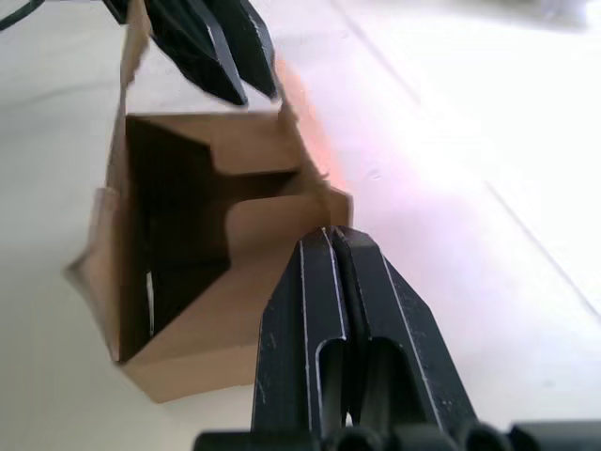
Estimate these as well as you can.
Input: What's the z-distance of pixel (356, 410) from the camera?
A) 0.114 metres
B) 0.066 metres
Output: B
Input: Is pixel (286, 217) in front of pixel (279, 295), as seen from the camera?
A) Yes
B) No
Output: B
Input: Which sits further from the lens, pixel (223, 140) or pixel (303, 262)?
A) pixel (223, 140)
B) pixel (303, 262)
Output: A
